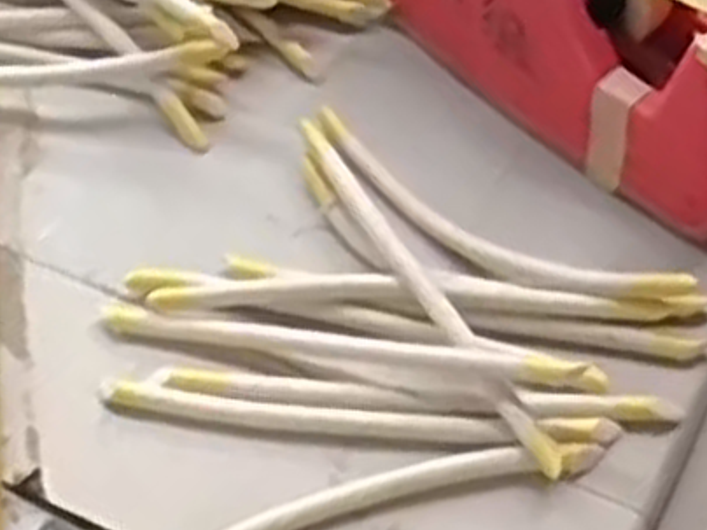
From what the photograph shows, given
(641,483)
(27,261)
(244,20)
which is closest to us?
(641,483)

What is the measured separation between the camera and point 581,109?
1.703 feet

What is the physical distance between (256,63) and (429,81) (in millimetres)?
79

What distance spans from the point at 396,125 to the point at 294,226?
0.071m

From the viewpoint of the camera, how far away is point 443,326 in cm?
48.4

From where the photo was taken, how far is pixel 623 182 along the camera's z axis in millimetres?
523

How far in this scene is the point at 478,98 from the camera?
57.7 cm

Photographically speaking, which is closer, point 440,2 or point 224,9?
point 440,2

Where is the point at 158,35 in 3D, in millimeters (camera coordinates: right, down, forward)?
(-85, -100, 592)

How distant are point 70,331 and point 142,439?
0.058 metres

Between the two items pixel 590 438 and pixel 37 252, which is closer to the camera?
pixel 590 438

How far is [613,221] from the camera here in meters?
0.526

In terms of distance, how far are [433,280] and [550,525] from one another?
0.098m

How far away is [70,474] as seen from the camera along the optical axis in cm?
49.5

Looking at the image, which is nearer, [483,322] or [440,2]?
[483,322]

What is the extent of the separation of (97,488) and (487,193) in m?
0.193

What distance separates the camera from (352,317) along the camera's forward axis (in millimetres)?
507

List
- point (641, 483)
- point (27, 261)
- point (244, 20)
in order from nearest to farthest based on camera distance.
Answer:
point (641, 483) < point (27, 261) < point (244, 20)

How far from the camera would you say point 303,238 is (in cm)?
54.6

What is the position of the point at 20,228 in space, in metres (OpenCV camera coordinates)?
(-0.135, -0.016, 0.567)

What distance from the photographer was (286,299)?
515mm

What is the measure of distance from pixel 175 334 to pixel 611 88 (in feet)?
0.622

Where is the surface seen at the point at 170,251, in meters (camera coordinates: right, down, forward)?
(-0.073, -0.006, 0.554)
